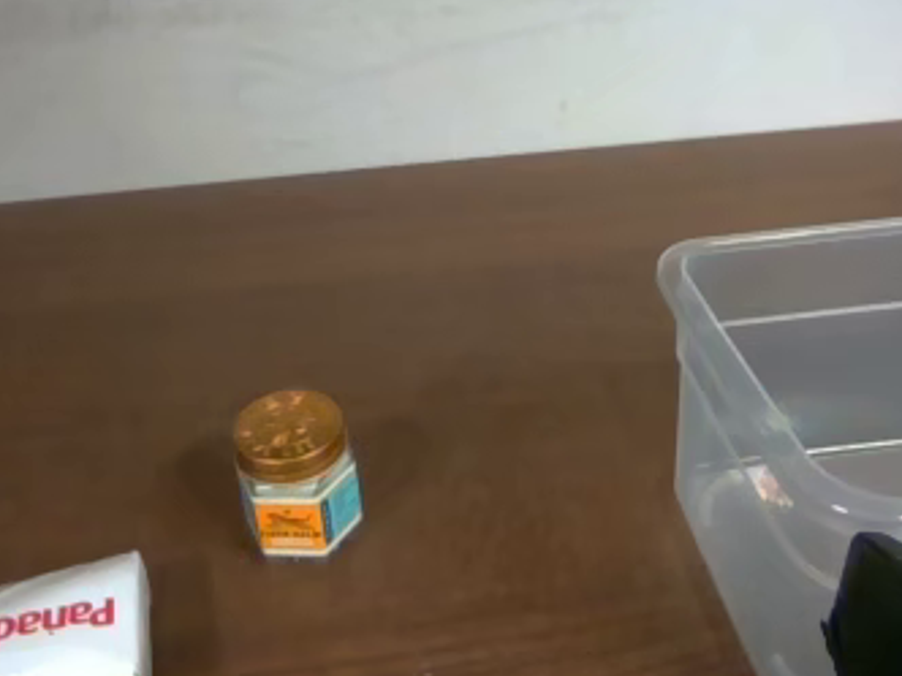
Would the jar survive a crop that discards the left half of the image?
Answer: No
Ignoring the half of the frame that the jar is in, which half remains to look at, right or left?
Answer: Right
